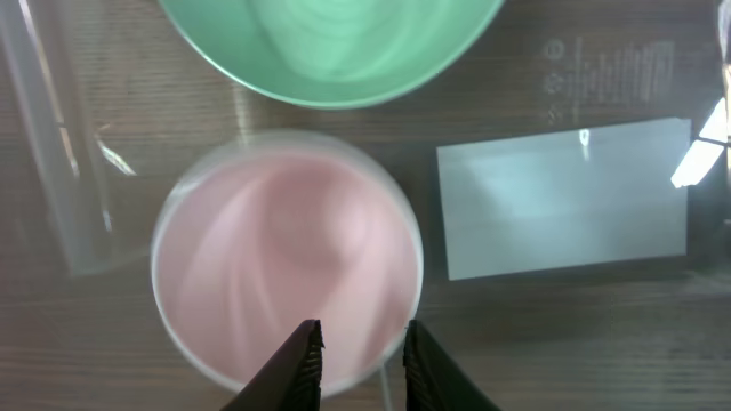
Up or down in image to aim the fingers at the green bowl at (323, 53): up
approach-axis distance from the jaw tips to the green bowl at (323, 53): 105 mm
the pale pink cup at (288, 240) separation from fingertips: 90 mm
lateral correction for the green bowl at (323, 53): left
